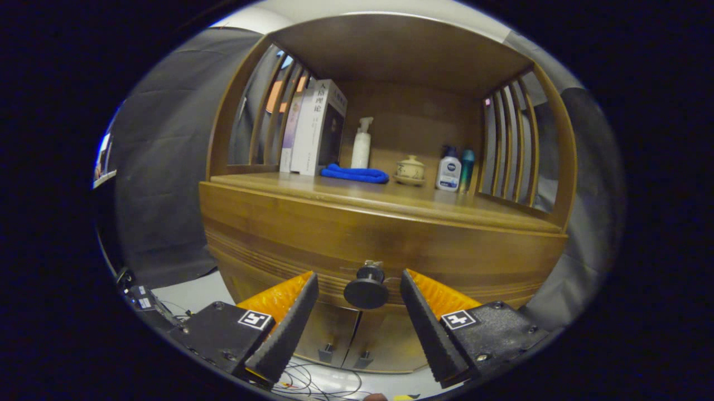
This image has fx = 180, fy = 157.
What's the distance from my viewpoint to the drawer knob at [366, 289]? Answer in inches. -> 4.7 inches
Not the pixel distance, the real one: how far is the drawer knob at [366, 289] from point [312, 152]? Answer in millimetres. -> 335 millimetres
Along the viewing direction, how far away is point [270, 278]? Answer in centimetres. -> 19.3 centimetres
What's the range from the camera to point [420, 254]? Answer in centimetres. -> 15.3 centimetres
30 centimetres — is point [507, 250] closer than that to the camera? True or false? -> true
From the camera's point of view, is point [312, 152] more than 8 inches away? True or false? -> true
